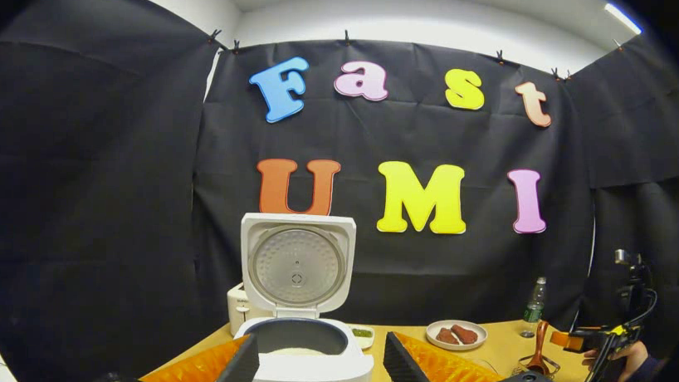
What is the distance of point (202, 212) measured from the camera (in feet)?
3.17

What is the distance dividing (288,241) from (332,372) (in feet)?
1.02

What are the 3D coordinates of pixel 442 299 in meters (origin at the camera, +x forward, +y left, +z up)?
(0.887, -0.404, -0.462)

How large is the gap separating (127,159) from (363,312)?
1.05 metres

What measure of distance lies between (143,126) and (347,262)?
85.2 centimetres

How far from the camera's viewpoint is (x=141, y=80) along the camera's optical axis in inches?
26.68

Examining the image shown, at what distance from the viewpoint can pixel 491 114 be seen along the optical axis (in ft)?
3.37

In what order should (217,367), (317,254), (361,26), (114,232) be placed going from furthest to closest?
1. (361,26)
2. (114,232)
3. (317,254)
4. (217,367)

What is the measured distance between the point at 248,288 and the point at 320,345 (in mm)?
205

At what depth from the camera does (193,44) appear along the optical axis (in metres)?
0.88

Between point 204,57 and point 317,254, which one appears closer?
point 317,254

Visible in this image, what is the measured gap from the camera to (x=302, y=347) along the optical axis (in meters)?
0.46

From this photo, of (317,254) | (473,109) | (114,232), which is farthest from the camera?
(473,109)

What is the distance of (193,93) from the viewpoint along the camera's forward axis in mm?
934

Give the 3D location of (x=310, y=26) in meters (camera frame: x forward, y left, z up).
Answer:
(1.153, 0.139, 1.007)

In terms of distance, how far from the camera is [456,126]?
1.03m

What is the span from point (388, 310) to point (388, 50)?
1301 millimetres

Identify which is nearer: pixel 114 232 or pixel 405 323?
pixel 114 232

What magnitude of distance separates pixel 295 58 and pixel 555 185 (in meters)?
1.37

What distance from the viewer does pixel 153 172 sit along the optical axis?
0.77 m

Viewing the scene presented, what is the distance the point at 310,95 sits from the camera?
1075 mm

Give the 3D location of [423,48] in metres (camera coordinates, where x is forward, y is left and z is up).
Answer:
(1.088, -0.414, 0.815)

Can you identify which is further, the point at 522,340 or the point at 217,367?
the point at 522,340
